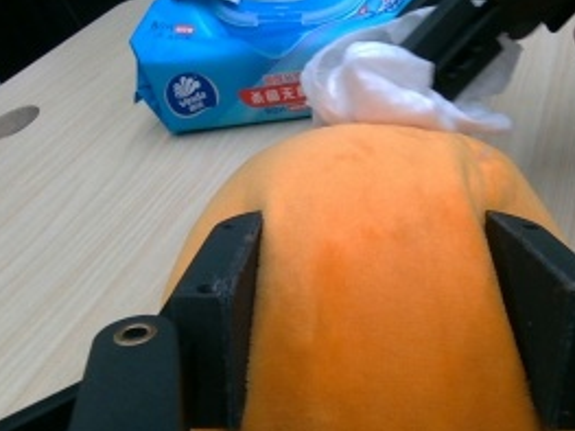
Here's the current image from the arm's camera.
1. Estimate depth: the point at x=217, y=416. Give it in cm.
About 7cm
2. How far off is the point at x=165, y=49 from whoever took this picture (cm)?
About 29cm
3. How far away from the viewer does the point at x=521, y=276 sit (cm)?
About 8cm
